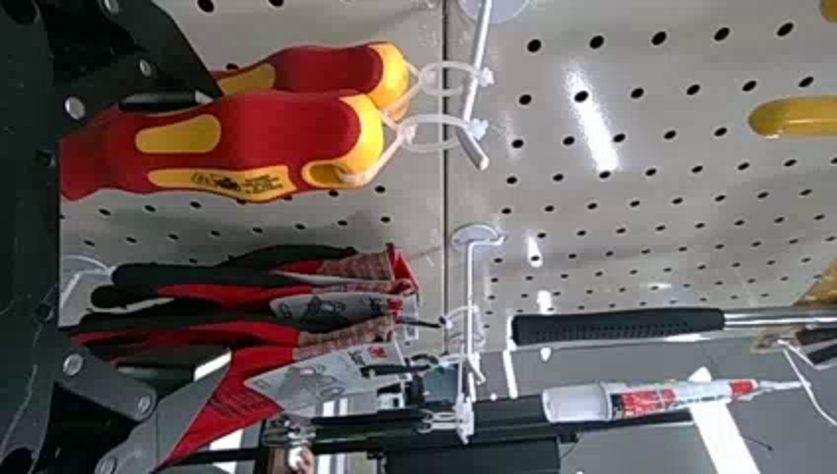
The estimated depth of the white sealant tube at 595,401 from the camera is 384 mm.
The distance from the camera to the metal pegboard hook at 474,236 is 308 mm.
